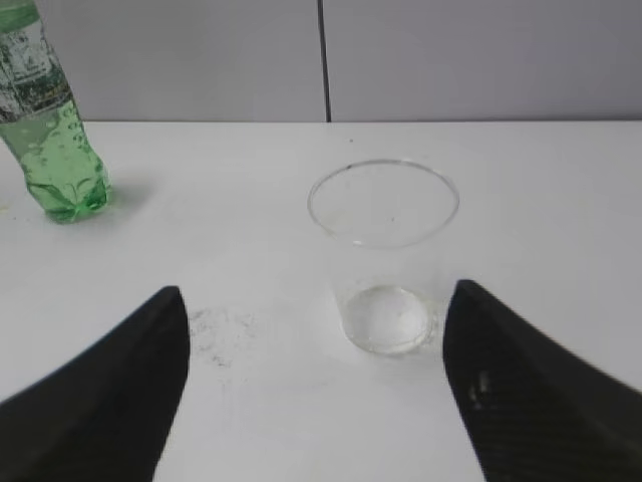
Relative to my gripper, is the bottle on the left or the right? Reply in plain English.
It's left for the bottle.
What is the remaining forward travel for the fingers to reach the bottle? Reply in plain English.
Something like 26.0 cm.
